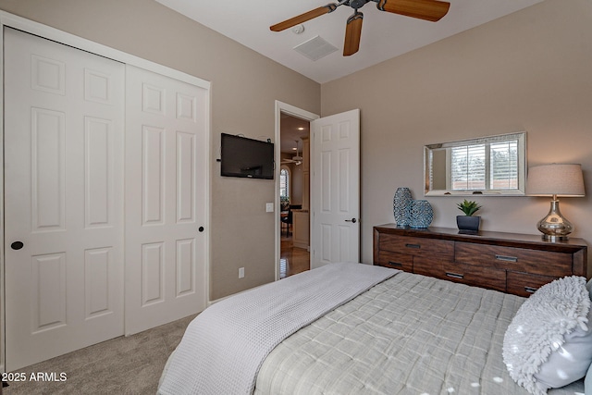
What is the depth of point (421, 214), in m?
2.957
